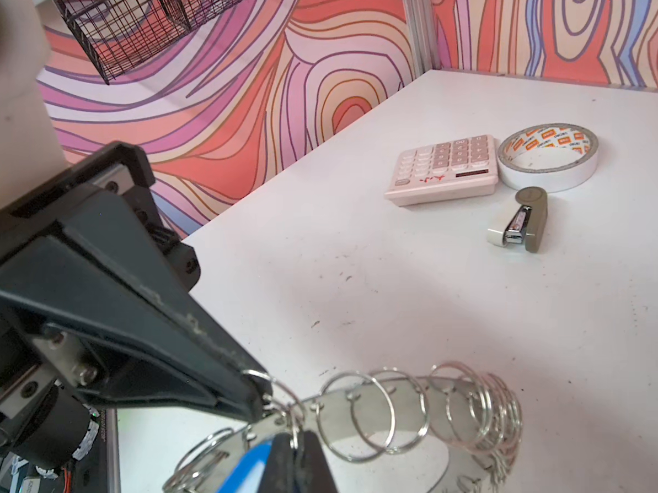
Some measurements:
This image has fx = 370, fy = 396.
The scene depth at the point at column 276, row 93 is 65.4 centimetres.
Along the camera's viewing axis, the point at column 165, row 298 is 10.3 centimetres out.
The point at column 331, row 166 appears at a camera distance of 61.6 centimetres.
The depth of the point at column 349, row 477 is 27.9 centimetres.
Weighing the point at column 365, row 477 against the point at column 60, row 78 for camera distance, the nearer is the point at column 365, row 477.
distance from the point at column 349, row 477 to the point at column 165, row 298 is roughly 23.7 centimetres
